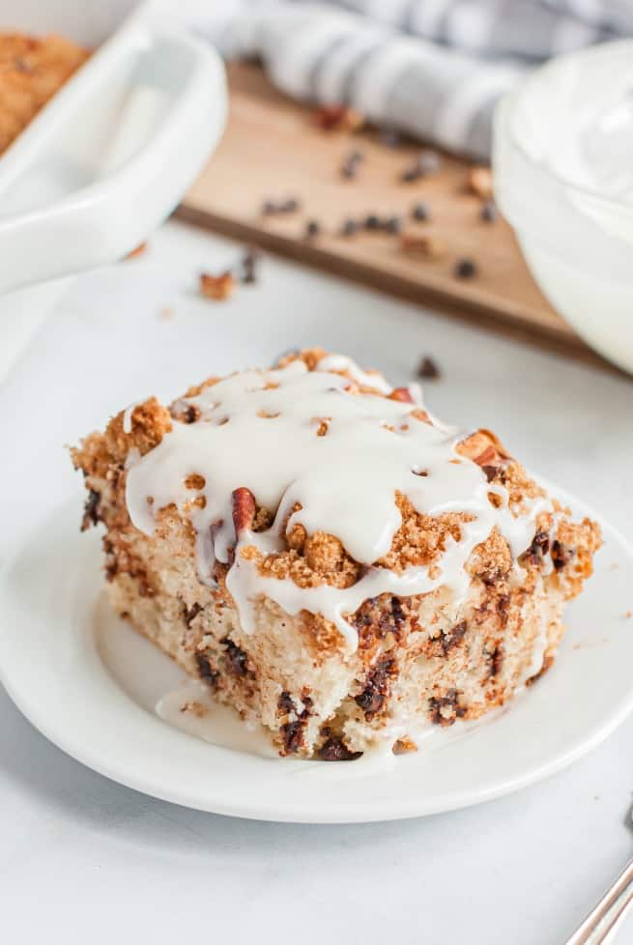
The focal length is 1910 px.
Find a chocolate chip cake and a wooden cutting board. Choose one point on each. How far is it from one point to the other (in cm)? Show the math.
Chocolate chip cake: pixel (331, 555), depth: about 31.4 cm
Wooden cutting board: pixel (366, 257), depth: about 49.4 cm
Gap across the image: about 7.0 cm
Depth gap = 49.4 - 31.4 = 18.0 cm
Straight-line distance = sqrt(gap across the image^2 + depth gap^2) = sqrt(7.0^2 + 18.0^2) = 19.3 cm
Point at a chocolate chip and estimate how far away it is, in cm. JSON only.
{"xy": [376, 688], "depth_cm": 32.1}
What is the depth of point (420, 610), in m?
0.319
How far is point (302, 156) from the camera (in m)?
0.549
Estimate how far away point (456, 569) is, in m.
0.319
